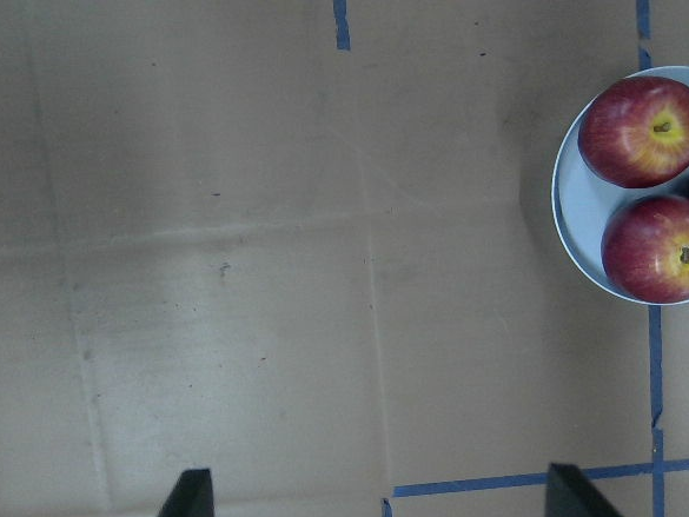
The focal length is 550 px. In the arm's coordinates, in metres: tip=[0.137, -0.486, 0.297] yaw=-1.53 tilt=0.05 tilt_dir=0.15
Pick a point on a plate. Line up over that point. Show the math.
Plate: at (585, 199)
Spot straight below the gripper: (355, 334)
Gap right in the picture ≈ 0.186 m
Gap up in the picture ≈ 0.108 m
Picture right, in the arm's axes = (cos(yaw), sin(yaw)) = (cos(-1.53), sin(-1.53)) = (0.041, -0.999)
Picture up, in the arm's axes = (-sin(yaw), cos(yaw)) = (0.999, 0.041)
Move = gap right × picture right + gap up × picture up = 0.186 × (0.041, -0.999) + 0.108 × (0.999, 0.041) = (0.116, -0.181) m
Goal = tip + move = (0.137, -0.486) + (0.116, -0.181) = (0.253, -0.667) m
Length of the move = √(0.116² + (-0.181)²) = 0.215 m
Lined up before the move (within 0.02 m)? 0.215 ≥ 0.02, so no
